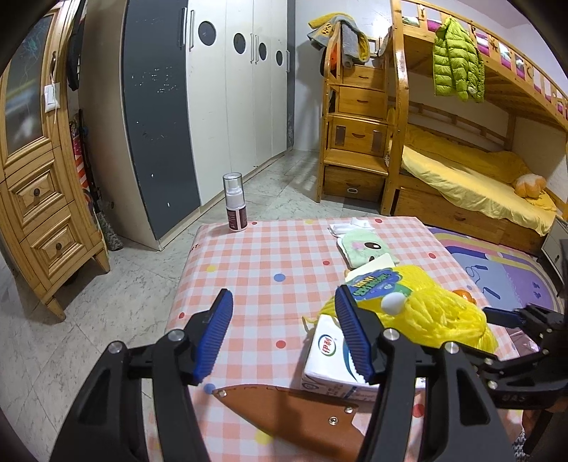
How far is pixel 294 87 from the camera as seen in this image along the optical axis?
7.061ft

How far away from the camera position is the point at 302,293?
0.854 ft

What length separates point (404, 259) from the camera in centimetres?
30.6

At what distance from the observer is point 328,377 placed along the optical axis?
0.137 meters

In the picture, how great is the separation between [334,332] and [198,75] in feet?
4.179

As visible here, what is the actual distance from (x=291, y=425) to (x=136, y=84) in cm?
106.5

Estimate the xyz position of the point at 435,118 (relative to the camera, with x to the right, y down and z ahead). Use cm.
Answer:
(175.6, -140.7, 178.2)

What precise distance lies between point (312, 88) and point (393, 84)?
97.0cm

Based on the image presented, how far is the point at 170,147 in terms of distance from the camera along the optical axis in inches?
34.65

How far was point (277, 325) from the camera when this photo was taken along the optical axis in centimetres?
22.2

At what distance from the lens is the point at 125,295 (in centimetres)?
74.8

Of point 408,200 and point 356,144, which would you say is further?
point 356,144

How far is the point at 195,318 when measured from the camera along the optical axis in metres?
0.087

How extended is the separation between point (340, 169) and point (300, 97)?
158.1 cm

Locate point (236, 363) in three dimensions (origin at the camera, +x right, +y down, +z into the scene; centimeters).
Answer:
(-4.5, 11.8, 18.4)

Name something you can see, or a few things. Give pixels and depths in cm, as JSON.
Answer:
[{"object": "carton", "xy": [327, 359], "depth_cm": 15.0}]

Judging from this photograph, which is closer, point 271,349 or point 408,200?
point 271,349

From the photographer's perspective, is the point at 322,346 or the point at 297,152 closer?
the point at 322,346
